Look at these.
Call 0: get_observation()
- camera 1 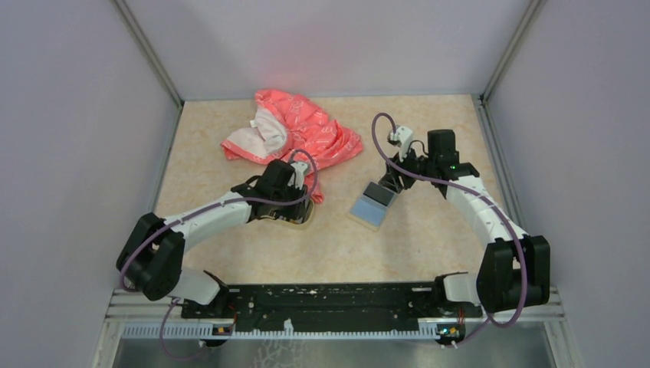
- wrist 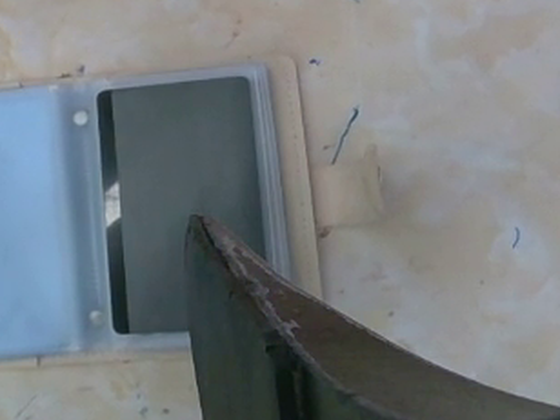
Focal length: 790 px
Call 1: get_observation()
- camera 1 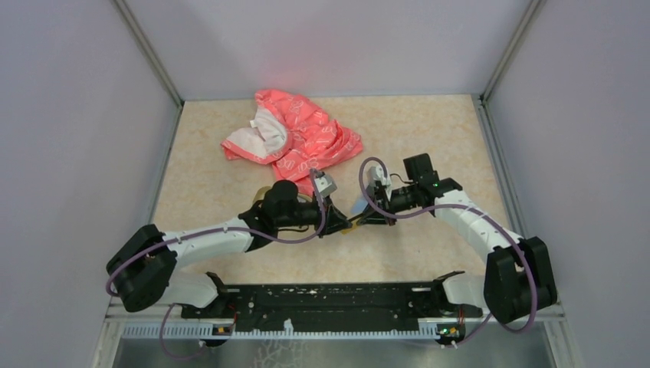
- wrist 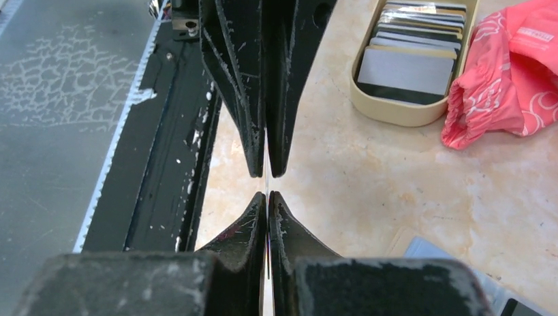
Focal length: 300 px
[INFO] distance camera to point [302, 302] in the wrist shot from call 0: 106 mm
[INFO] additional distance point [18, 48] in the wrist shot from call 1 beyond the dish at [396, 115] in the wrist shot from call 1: 233 mm
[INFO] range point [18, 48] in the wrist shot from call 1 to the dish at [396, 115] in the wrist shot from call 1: 646 mm
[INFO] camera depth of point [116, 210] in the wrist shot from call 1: 333 mm
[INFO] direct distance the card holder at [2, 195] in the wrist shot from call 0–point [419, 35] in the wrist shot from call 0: 161 mm
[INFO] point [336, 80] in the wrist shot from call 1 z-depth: 351 mm
